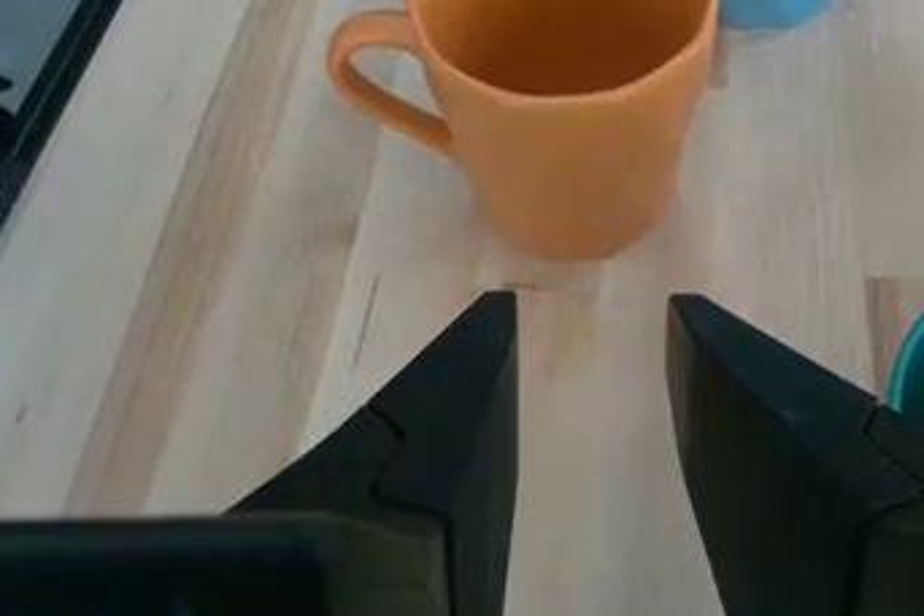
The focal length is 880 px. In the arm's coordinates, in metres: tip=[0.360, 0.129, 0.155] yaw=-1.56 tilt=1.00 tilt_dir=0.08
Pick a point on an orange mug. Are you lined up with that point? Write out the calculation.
Orange mug: at (555, 25)
Where the gripper would land if it went straight down: (634, 604)
Gap right in the picture ~ -0.014 m
Gap up in the picture ~ 0.168 m
Picture right, in the arm's axes = (cos(yaw), sin(yaw)) = (cos(-1.56), sin(-1.56)) = (0.011, -1.000)
Picture up, in the arm's axes = (-sin(yaw), cos(yaw)) = (1.000, 0.011)
Move = gap right * picture right + gap up * picture up = -0.014 * (0.011, -1.000) + 0.168 * (1.000, 0.011) = (0.168, 0.016) m
Goal = tip + move = (0.360, 0.129) + (0.168, 0.016) = (0.528, 0.145) m
Distance to move = sqrt(0.168**2 + 0.016**2) = 0.169 m
Lined up (within 0.02 m)? 0.169 >= 0.02, so no
